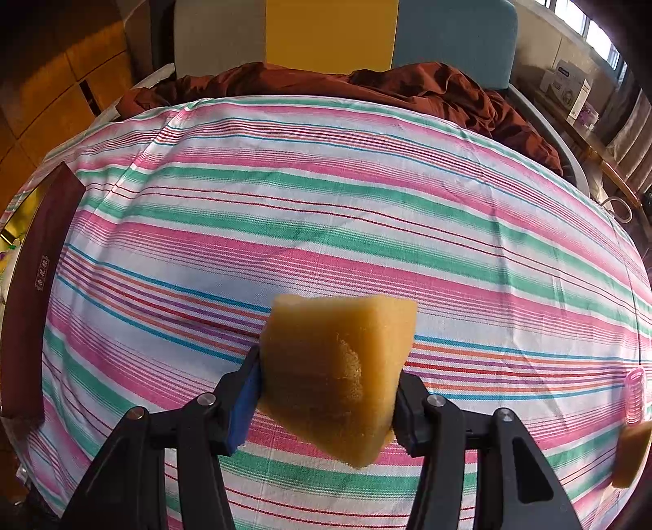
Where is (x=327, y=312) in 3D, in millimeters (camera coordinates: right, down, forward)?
(2, 9, 85)

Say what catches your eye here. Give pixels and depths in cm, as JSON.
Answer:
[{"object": "yellow sponge block", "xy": [338, 367], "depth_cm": 7.8}, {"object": "striped tablecloth", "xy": [326, 212], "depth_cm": 16.0}]

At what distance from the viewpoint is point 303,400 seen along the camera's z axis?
85 millimetres

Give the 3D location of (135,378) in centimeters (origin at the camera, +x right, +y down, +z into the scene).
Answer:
(-10.9, 5.6, 11.1)

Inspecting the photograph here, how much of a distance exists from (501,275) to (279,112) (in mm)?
254

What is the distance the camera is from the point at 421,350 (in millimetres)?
126

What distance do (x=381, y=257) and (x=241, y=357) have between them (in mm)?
98

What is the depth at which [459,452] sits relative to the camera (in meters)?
0.051

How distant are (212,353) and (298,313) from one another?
6.3 centimetres

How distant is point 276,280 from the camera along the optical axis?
140 mm

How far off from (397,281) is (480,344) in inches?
2.60

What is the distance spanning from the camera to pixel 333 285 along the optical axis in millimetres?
139

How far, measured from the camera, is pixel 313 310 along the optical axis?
0.089m

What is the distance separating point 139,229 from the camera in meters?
0.154

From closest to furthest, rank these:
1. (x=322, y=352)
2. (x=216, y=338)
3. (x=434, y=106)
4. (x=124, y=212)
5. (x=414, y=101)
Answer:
1. (x=322, y=352)
2. (x=216, y=338)
3. (x=124, y=212)
4. (x=414, y=101)
5. (x=434, y=106)

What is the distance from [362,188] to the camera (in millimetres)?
170

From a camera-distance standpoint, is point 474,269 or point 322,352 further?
point 474,269
